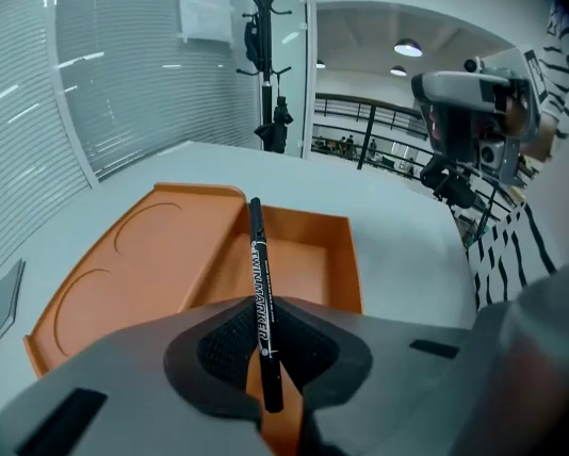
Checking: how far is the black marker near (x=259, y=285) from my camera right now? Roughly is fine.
0.11 m from the camera.

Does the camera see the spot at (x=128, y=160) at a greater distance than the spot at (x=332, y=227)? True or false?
true

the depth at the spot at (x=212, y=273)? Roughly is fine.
Its depth is about 0.13 m.

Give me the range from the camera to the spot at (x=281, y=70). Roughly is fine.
About 0.56 m from the camera.

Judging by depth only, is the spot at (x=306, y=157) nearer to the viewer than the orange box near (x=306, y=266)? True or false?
false

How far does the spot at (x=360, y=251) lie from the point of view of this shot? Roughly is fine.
Around 0.22 m.

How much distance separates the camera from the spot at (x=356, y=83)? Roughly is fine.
Approximately 2.28 m.

